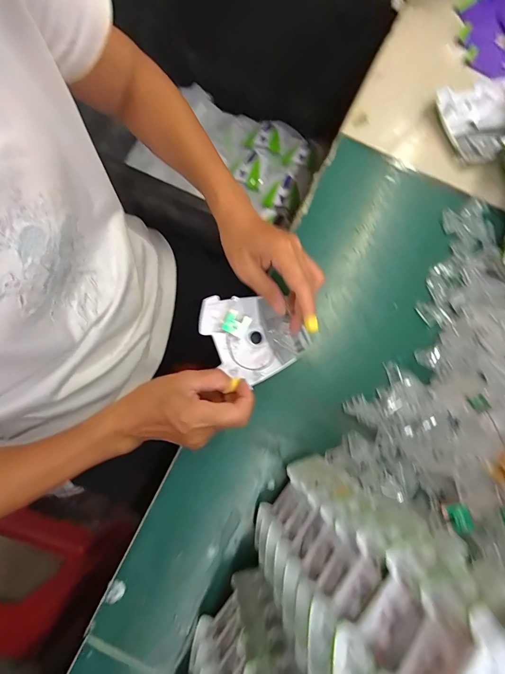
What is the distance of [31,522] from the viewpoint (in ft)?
2.78

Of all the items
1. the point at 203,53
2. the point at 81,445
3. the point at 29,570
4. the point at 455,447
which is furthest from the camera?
the point at 29,570

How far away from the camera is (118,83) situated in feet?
1.17

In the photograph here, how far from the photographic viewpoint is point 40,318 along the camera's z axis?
1.003 feet

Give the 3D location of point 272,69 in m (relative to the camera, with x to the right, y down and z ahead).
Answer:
(0.046, -0.620, 0.788)

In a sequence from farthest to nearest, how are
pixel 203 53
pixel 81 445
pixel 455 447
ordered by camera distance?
pixel 203 53, pixel 455 447, pixel 81 445

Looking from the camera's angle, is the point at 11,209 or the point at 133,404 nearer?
the point at 11,209

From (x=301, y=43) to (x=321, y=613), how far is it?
94.1cm

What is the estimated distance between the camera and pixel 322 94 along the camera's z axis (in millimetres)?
764

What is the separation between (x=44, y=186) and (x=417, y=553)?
0.37m

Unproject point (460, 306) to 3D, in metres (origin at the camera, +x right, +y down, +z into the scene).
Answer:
(0.245, -0.035, 0.400)

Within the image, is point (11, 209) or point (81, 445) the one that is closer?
point (11, 209)

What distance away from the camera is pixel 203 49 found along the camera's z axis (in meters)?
0.81

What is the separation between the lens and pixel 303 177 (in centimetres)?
80.8

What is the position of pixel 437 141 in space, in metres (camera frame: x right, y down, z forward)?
(0.250, -0.264, 0.459)

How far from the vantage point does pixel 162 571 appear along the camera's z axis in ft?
1.17

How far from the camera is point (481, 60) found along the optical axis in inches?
19.32

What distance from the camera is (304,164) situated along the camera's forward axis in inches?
32.11

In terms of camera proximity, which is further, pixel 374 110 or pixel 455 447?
pixel 374 110

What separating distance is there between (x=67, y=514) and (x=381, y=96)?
4.193ft

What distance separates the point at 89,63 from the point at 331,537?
0.46 m

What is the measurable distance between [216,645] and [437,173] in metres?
0.57

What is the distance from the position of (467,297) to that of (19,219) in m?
0.46
